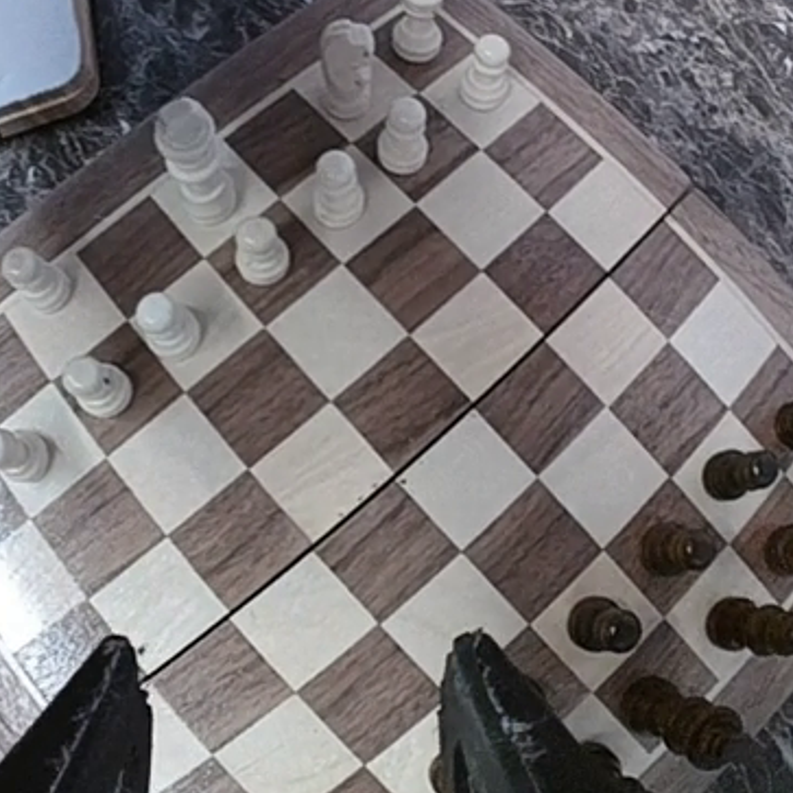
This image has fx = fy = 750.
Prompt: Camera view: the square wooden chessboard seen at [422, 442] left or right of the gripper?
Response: right

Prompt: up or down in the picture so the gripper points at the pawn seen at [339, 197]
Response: up

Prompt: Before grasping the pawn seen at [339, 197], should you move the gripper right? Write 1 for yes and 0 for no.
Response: 1

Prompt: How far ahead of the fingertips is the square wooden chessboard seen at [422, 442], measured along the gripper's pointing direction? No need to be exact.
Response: around 4 inches

